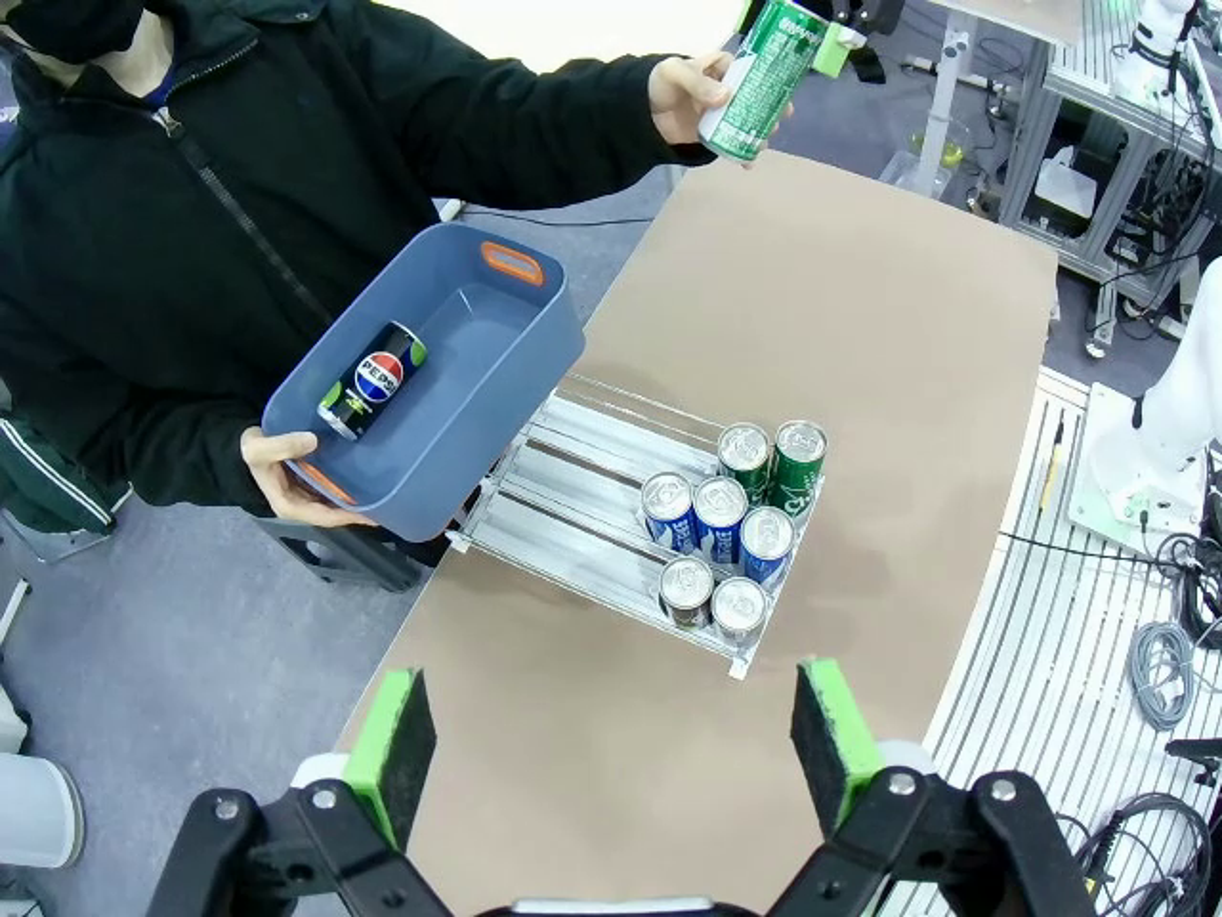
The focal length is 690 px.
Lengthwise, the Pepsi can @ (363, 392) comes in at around 0.120 m.
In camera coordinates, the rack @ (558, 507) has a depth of 0.820 m.
